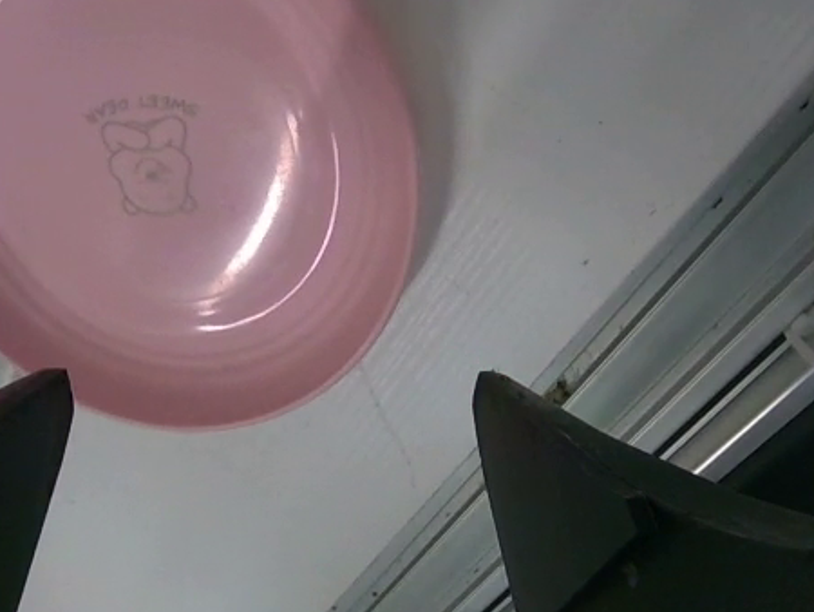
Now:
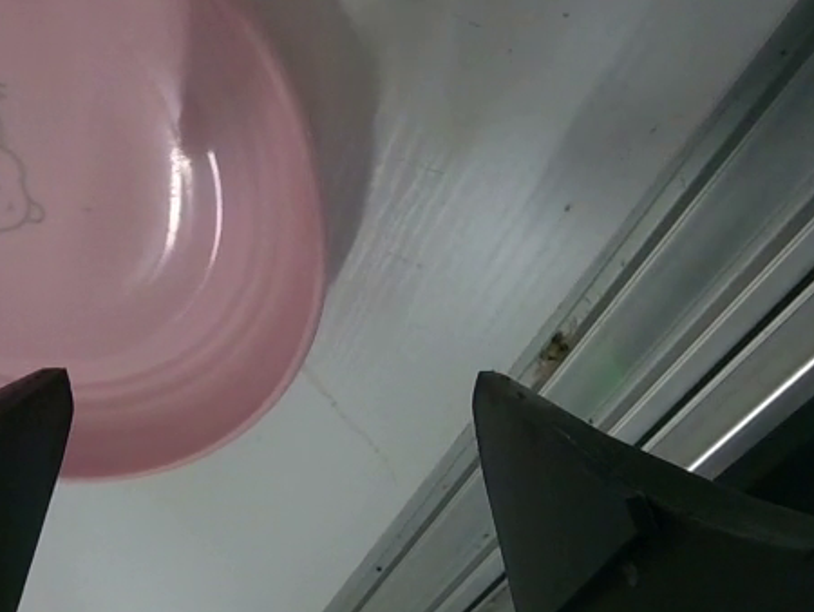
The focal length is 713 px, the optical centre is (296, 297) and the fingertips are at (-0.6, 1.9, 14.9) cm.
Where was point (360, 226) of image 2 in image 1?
[431, 254]
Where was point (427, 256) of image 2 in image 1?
[475, 286]
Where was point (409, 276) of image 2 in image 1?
[459, 300]
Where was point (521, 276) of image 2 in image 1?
[543, 314]
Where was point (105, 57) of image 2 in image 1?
[278, 97]
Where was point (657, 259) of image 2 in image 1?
[645, 326]
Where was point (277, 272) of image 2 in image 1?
[365, 275]
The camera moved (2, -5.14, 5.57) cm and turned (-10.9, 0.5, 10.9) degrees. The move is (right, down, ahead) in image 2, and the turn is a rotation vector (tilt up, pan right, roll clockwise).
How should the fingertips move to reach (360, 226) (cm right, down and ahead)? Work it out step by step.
In image 1: (431, 254)
Lens distortion: small
Without the rotation = (431, 254) rotated by (10.9, -0.5, -10.9) degrees = (405, 90)
Shift in y = 90 - 226 = -136 px
Pixels from centre = 90 - 297 = -207 px
Depth = (focal length × move down - pixels from centre × move ahead) / shift = (713 × (-5.14) - (-207) × 5.57) / (-136) = (-3664.82 - (-1152.99)) / (-136) = -2511.83 / (-136) = 18.5 cm
Right of the camera = (x - centre x) × depth / focal length = (360 - 296) × 18.5 / 713 = 1.7 cm
Down from the camera = (y - centre y) × depth / focal length = (226 - 297) × 18.5 / 713 = -1.8 cm
Offset = (right, down, depth) - fingertips = (1.7, -1.8, 18.5) - (-0.6, 1.9, 14.9) = (2.3, -3.7, 3.6) cm
Between the fingers? no
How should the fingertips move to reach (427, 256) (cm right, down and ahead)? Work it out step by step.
In image 1: (475, 286)
Lens distortion: small
Without the rotation = (475, 286) rotated by (10.9, -0.5, -10.9) degrees = (454, 115)
Shift in y = 115 - 256 = -141 px
Pixels from centre = 115 - 297 = -182 px
Depth = (focal length × move down - pixels from centre × move ahead) / shift = (713 × (-5.14) - (-182) × 5.57) / (-141) = (-3664.82 - (-1013.74)) / (-141) = -2651.08 / (-141) = 18.8 cm
Right of the camera = (x - centre x) × depth / focal length = (427 - 296) × 18.8 / 713 = 3.5 cm
Down from the camera = (y - centre y) × depth / focal length = (256 - 297) × 18.8 / 713 = -1.1 cm
Offset = (right, down, depth) - fingertips = (3.5, -1.1, 18.8) - (-0.6, 1.9, 14.9) = (4.1, -3.0, 3.9) cm
Between the fingers? no
